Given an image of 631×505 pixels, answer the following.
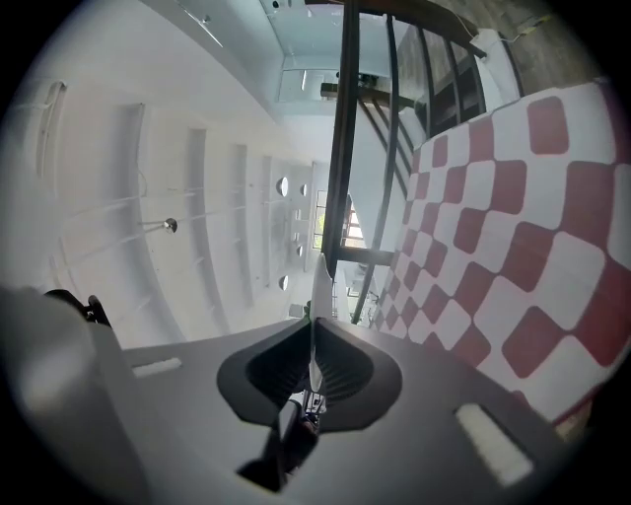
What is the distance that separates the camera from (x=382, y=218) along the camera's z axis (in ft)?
2.109

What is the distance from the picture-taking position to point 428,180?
37.8 centimetres

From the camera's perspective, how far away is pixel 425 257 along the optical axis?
0.385 metres

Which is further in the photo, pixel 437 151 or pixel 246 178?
pixel 246 178

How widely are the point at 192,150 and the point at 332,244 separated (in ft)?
13.125

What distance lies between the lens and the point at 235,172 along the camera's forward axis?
3.848m

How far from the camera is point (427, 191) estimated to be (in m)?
0.386

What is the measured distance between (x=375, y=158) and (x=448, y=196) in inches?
77.79

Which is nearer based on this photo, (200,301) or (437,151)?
(437,151)

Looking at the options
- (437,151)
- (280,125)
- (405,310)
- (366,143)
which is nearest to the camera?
(437,151)

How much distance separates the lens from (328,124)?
2971 millimetres

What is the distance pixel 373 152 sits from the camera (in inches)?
71.29

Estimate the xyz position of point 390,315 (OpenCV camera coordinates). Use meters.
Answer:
(0.299, 0.263, 0.539)

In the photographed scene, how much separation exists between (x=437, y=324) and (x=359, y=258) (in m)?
0.458

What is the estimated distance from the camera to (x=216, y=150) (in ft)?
9.719

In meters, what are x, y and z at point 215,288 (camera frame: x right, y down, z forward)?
(-2.917, 1.111, 3.759)

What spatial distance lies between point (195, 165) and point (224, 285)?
11.135ft

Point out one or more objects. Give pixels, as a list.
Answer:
- plate (314,296)
